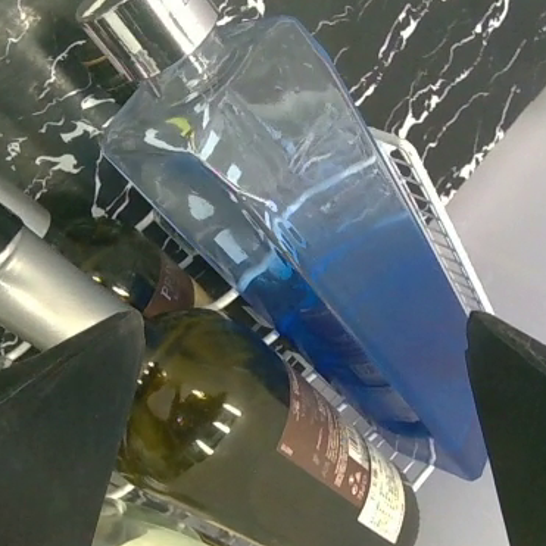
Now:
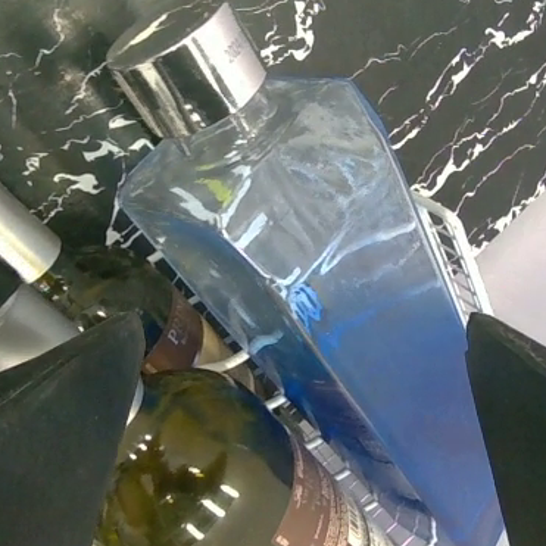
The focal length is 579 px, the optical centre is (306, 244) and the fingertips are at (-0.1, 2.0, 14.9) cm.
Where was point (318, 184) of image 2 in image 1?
[280, 117]
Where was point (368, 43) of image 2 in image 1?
[317, 7]
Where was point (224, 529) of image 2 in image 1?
[231, 441]
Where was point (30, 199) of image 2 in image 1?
[16, 180]
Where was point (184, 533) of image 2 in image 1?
[196, 448]
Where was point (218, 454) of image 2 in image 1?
[219, 377]
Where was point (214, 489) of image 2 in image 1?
[218, 409]
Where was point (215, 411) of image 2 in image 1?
[213, 341]
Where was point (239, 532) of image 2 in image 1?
[245, 443]
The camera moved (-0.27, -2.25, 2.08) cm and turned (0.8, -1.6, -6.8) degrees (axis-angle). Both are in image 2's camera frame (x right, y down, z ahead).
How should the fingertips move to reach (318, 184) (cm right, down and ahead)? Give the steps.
Same point in image 1: (280, 117)
Lens distortion: small
Corrected for the turn = (280, 117) rotated by (-0.8, 1.6, 6.8) degrees = (311, 124)
Parallax in y = 124 − 184 = -60 px
Pixels from centre = 124 − 244 = -120 px
Depth = (focal length × move down − pixels from centre × move ahead) / parallax = (579 × (-2.25) − (-120) × 2.08) / (-60) = (-1302.75 − (-249.6)) / (-60) = -1053.15 / (-60) = 17.6 cm
Right of the camera = (x − centre x) × depth / focal length = (318 − 306) × 17.6 / 579 = 0.4 cm
Down from the camera = (y − centre y) × depth / focal length = (184 − 244) × 17.6 / 579 = -1.8 cm
From the fingertips = (right, down, depth) − fingertips = (0.4, -1.8, 17.6) − (-0.1, 2.0, 14.9) = (0.5, -3.8, 2.7) cm
If I closed now, would that point be between the fingertips? no
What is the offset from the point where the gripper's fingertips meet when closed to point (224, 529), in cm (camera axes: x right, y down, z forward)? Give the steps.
Same point in image 1: (231, 441)
Lens distortion: small
Corrected for the turn = (231, 441) rotated by (-0.8, 1.6, 6.8) degrees = (224, 440)
Parallax in y = 440 − 529 = -89 px
Pixels from centre = 440 − 244 = 196 px
Depth = (focal length × move down − pixels from centre × move ahead) / parallax = (579 × (-2.25) − 196 × 2.08) / (-89) = (-1302.75 − 407.68) / (-89) = -1710.43 / (-89) = 19.2 cm
Right of the camera = (x − centre x) × depth / focal length = (224 − 306) × 19.2 / 579 = -2.7 cm
Down from the camera = (y − centre y) × depth / focal length = (529 − 244) × 19.2 / 579 = 9.5 cm
From the fingertips = (right, down, depth) − fingertips = (-2.7, 9.5, 19.2) − (-0.1, 2.0, 14.9) = (-2.6, 7.5, 4.3) cm
If I closed now, would that point be between the fingertips? no
